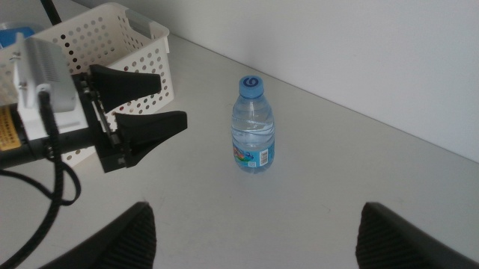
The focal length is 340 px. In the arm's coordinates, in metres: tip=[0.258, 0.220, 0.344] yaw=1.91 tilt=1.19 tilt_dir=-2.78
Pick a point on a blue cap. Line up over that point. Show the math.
Blue cap: at (251, 89)
Going straight down, the gripper lands: below the picture
Offset right in the picture: about 0.000 m
Offset up in the picture: about 0.296 m
Picture right, in the arm's axes = (cos(yaw), sin(yaw)) = (cos(1.91), sin(1.91)) = (-0.333, 0.943)
Picture up, in the arm's axes = (-sin(yaw), cos(yaw)) = (-0.943, -0.333)
Move = offset right * picture right + offset up * picture up = 0.000 * (-0.333, 0.943) + 0.296 * (-0.943, -0.333) = (-0.279, -0.099) m
New position = tip + move = (0.258, 0.220) + (-0.279, -0.099) = (-0.021, 0.121) m
Length of the move = sqrt((-0.279)^2 + (-0.099)^2) = 0.296 m
Already lined up (within 0.02 m)? 0.296 >= 0.02, so no
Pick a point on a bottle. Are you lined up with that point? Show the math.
Bottle: at (251, 118)
Going straight down, the gripper lands: below the picture
Offset right in the picture: about 0.000 m
Offset up in the picture: about 0.291 m
Picture right, in the arm's axes = (cos(yaw), sin(yaw)) = (cos(1.91), sin(1.91)) = (-0.333, 0.943)
Picture up, in the arm's axes = (-sin(yaw), cos(yaw)) = (-0.943, -0.333)
Move = offset right * picture right + offset up * picture up = 0.000 * (-0.333, 0.943) + 0.291 * (-0.943, -0.333) = (-0.274, -0.097) m
New position = tip + move = (0.258, 0.220) + (-0.274, -0.097) = (-0.016, 0.123) m
Length of the move = sqrt((-0.274)^2 + (-0.097)^2) = 0.291 m
Lined up (within 0.02 m)? 0.291 >= 0.02, so no
